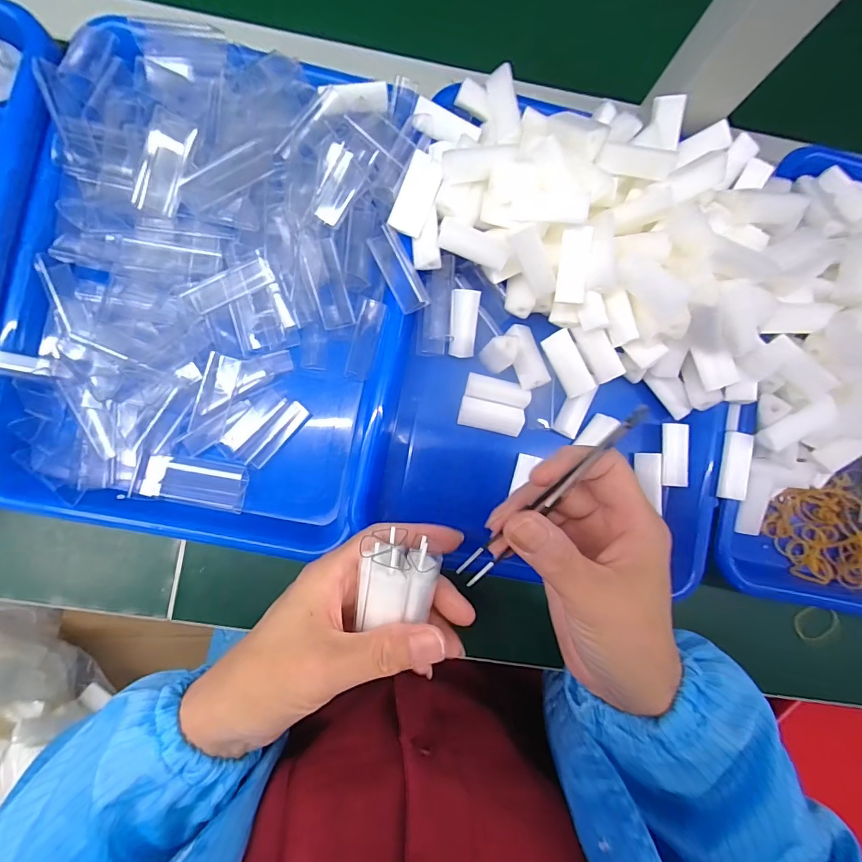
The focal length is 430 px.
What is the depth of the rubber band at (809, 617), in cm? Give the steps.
Endpoints: (792, 625), (840, 625)
Actual span ≈ 3.7 cm
Apparent span = 840 - 792 = 48 px
Depth = focal length × actual span / apparent span = 430 × 3.7 / 48 = 33.1 cm
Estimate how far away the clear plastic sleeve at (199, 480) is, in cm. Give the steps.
Endpoints: (143, 474), (246, 491)
Actual span ≈ 7.2 cm
Apparent span = √((246 - 143)² + (491 - 474)²) = 104 px
Depth = focal length × actual span / apparent span = 430 × 7.2 / 104 = 29.8 cm
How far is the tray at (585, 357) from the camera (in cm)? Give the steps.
Endpoints: (538, 104), (450, 566)
Actual span ≈ 31.3 cm
Apparent span = √((538 - 450)² + (566 - 104)²) = 470 px
Depth = focal length × actual span / apparent span = 430 × 31.3 / 470 = 28.6 cm
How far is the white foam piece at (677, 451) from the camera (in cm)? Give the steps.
Endpoints: (675, 423), (675, 487)
Actual span ≈ 4.7 cm
Apparent span = 487 - 423 = 64 px
Depth = focal length × actual span / apparent span = 430 × 4.7 / 64 = 31.6 cm
